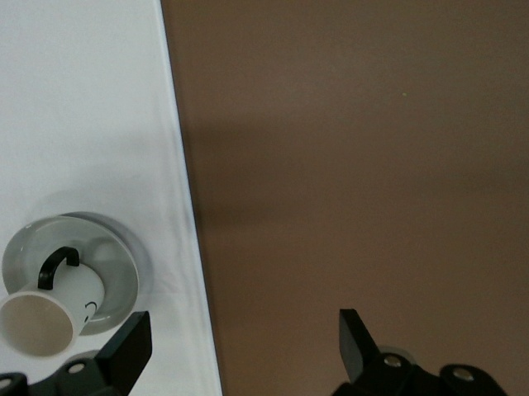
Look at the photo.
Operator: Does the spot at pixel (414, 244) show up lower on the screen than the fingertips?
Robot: No.
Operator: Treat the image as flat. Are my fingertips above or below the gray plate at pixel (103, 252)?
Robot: Below.
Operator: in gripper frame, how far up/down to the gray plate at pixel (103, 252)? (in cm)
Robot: 4.6 centimetres down.
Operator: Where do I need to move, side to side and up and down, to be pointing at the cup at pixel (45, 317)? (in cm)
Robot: 25.4 centimetres to the left, 10.7 centimetres down.
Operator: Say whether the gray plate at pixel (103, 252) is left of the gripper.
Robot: Yes.
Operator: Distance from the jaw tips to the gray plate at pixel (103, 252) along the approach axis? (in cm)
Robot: Around 27.7 centimetres.
